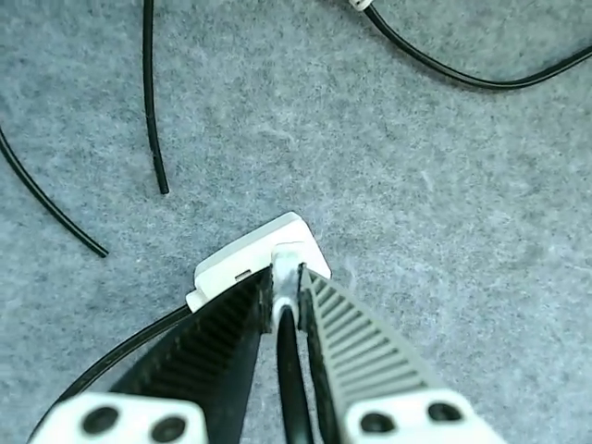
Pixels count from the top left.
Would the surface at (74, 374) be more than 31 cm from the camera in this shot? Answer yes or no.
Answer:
No.
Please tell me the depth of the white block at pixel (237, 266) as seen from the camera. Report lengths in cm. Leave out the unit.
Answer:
15.2
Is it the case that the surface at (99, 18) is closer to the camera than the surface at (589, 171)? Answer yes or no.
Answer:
Yes.
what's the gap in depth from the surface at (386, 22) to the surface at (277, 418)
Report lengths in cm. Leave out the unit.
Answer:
4.1
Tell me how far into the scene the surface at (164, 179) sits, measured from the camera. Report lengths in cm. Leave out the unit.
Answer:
14.4
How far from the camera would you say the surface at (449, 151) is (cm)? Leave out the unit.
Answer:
15.3
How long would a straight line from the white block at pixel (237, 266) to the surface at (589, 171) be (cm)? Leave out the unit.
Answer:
14.0
